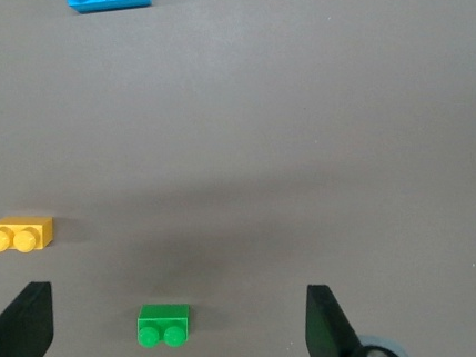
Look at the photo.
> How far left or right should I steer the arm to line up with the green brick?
left by 0.046 metres
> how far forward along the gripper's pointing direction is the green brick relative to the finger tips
0.348 metres
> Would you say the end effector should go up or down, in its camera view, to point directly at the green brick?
down
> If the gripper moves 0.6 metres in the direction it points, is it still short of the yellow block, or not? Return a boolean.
false
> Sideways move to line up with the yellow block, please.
left by 0.212 metres
